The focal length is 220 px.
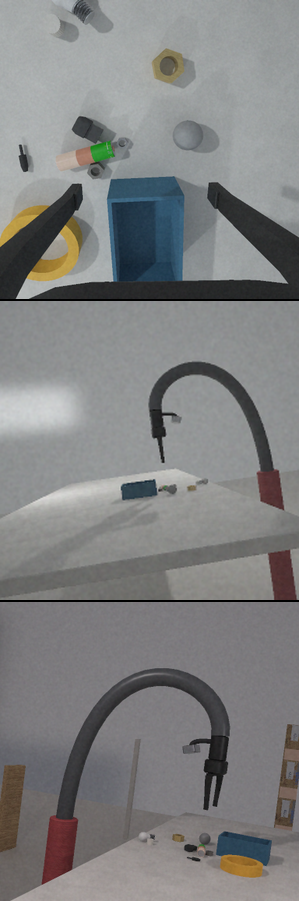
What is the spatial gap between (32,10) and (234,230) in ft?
1.246

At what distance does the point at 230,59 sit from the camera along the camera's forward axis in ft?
0.873

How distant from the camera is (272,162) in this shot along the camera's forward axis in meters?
0.306

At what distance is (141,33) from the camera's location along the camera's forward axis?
24.9cm

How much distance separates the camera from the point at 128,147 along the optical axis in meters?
0.283

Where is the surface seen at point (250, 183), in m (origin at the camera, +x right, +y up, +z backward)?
(0.136, -0.045, -0.311)

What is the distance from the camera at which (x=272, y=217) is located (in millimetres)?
329

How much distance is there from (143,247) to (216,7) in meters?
0.319

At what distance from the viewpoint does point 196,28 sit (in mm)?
253

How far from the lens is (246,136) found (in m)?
0.293

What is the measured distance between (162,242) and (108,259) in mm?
85

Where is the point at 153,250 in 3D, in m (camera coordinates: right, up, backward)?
(0.005, -0.148, -0.323)

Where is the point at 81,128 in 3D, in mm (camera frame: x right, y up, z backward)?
(-80, 25, -252)

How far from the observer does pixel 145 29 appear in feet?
0.815

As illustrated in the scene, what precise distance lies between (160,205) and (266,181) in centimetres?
14.8

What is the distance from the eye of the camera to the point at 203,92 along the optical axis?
273 mm

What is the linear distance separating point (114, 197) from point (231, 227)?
18.7cm

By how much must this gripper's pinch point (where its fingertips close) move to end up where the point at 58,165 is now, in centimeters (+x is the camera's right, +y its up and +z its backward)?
(-10.6, 1.2, -9.3)

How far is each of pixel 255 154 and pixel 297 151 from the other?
0.183 feet
